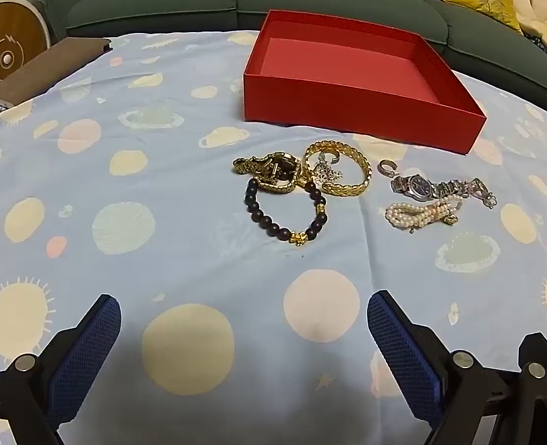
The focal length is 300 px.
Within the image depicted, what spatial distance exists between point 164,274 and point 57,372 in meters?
0.125

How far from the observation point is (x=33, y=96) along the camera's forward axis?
309 mm

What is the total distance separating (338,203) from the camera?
227 millimetres

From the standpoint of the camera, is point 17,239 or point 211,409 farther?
point 17,239

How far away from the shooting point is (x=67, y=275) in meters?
0.175

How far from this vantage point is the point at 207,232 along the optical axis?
0.674 ft

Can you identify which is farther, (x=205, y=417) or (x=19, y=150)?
(x=19, y=150)

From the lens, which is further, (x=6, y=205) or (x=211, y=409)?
(x=6, y=205)

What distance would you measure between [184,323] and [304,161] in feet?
0.521

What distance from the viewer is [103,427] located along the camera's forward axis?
4.81 inches

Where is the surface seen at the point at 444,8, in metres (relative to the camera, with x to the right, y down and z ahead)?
(0.678, -0.795, 0.812)

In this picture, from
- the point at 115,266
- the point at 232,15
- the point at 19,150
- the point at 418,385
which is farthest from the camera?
the point at 232,15

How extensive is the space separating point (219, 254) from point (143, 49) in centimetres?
38.3

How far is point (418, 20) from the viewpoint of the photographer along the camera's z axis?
2.446 feet

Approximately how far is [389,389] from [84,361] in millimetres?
154

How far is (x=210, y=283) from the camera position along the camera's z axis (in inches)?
7.20

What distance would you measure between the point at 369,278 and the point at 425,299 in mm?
43

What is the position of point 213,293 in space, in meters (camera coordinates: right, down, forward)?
(-0.036, 0.043, 0.179)

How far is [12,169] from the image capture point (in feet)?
0.759

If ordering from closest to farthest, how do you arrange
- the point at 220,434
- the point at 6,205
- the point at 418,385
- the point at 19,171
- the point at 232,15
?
the point at 418,385, the point at 220,434, the point at 6,205, the point at 19,171, the point at 232,15

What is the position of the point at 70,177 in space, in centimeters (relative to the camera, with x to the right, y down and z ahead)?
(-18.0, -3.9, 22.8)

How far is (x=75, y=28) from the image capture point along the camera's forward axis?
82.1 centimetres

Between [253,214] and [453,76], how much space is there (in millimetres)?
302
